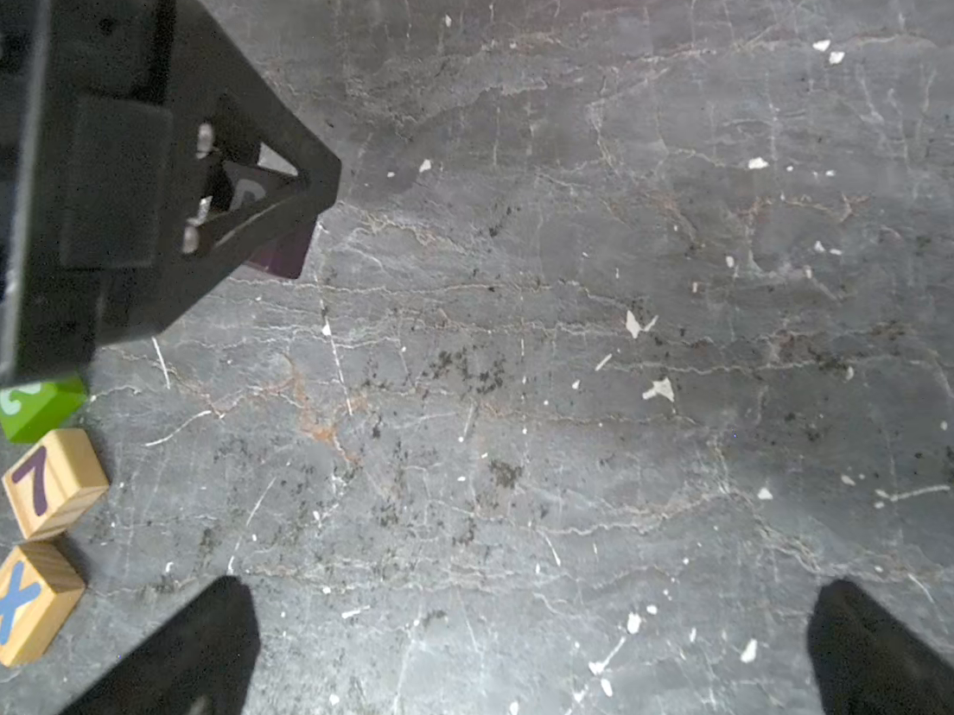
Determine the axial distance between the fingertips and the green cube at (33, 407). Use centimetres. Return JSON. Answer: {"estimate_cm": 13.2}
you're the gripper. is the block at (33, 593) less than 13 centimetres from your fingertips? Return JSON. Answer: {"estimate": false}
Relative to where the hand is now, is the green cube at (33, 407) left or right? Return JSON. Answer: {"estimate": "left"}
